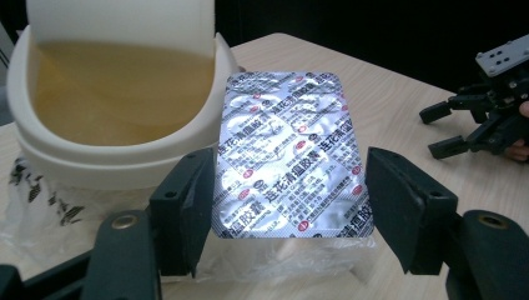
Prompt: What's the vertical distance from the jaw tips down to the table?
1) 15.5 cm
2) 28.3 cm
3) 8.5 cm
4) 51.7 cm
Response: 1

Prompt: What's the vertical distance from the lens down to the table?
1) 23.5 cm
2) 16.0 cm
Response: 1

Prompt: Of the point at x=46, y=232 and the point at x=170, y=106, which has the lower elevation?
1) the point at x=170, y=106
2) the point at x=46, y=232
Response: 2

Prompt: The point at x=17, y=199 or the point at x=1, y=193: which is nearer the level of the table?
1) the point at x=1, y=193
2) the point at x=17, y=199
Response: 1

